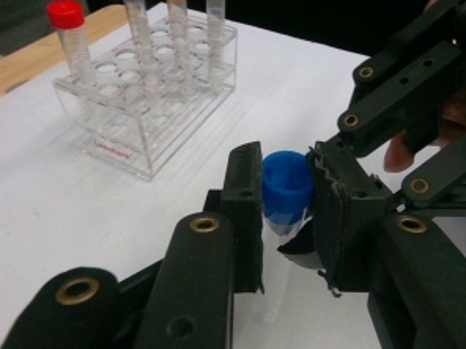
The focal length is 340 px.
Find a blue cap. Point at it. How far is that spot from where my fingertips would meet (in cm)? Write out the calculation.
Where the fingertips would meet: pixel (284, 183), depth ≈ 11.4 cm
Blue cap: pixel (285, 172), depth ≈ 10.0 cm
Forward = object depth - fingertip depth = 10.0 - 11.4 = -1.4 cm
Right of the fingertips ≈ -0.1 cm
Down from the fingertips ≈ -0.4 cm
Distance = √(forward² + right² + down²) = √((-1.4)² + (-0.1)² + (-0.4)²) = 1.5 cm
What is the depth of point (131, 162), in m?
0.30
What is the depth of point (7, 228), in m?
0.25
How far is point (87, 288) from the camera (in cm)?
5.9
